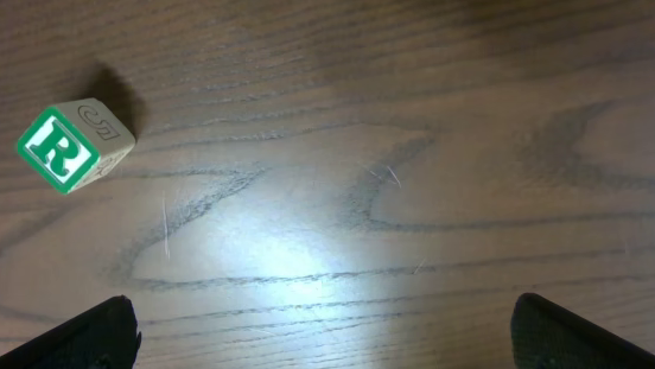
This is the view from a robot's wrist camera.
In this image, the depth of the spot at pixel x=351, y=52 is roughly 17.2 cm.
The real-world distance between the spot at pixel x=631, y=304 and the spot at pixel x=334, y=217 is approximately 16.2 cm.
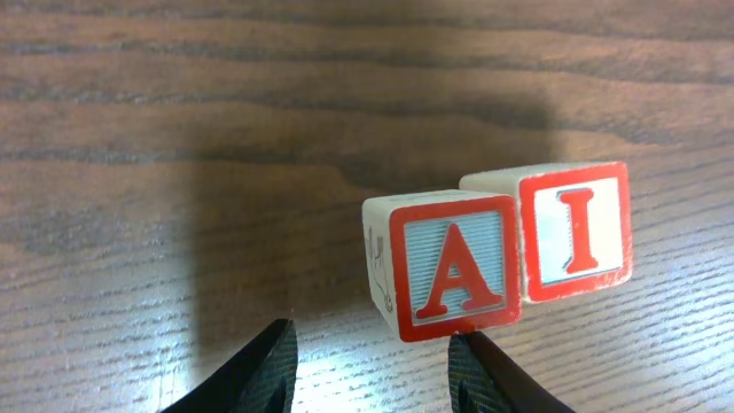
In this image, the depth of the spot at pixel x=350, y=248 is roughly 10.6 cm.
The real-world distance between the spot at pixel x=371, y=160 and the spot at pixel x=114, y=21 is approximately 7.2 cm.
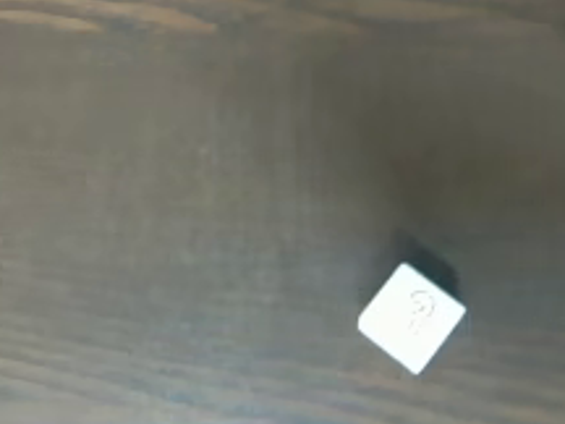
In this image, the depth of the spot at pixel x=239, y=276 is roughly 38.5 cm.
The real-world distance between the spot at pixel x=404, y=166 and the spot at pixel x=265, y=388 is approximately 11.5 cm.
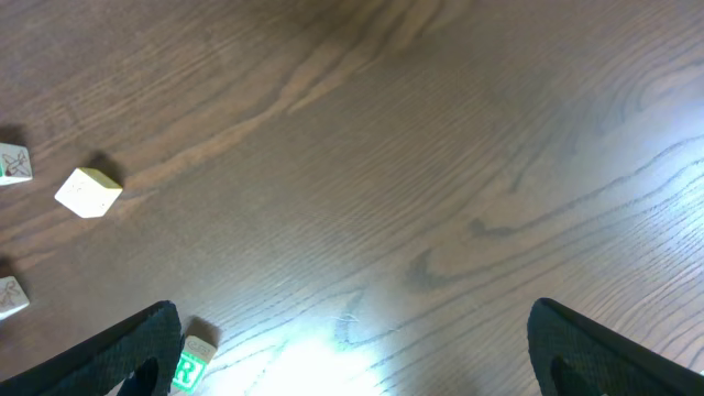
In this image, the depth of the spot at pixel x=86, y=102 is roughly 32.0 cm.
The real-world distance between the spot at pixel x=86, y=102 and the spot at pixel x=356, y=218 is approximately 26.8 cm.
